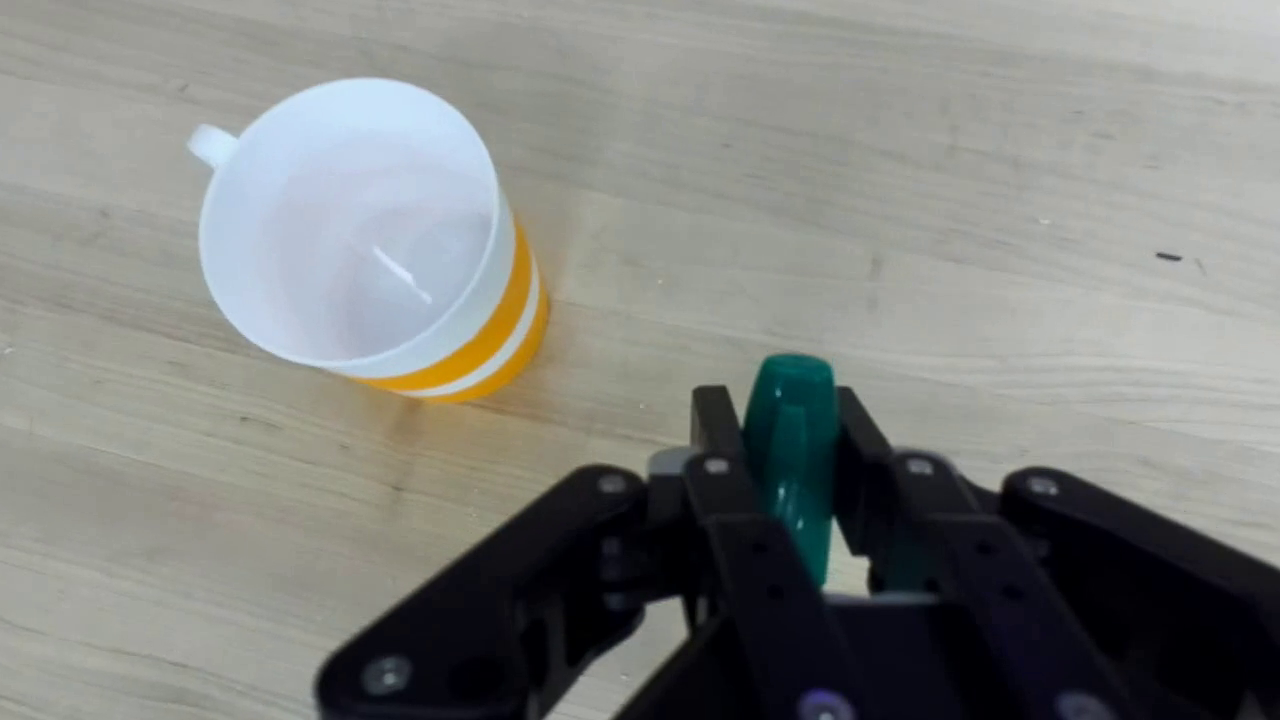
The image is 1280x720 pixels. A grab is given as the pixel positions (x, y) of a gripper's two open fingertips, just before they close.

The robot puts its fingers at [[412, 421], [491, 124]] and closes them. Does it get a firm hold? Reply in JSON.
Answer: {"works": true}

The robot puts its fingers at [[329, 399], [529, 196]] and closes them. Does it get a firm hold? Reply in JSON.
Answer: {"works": true}

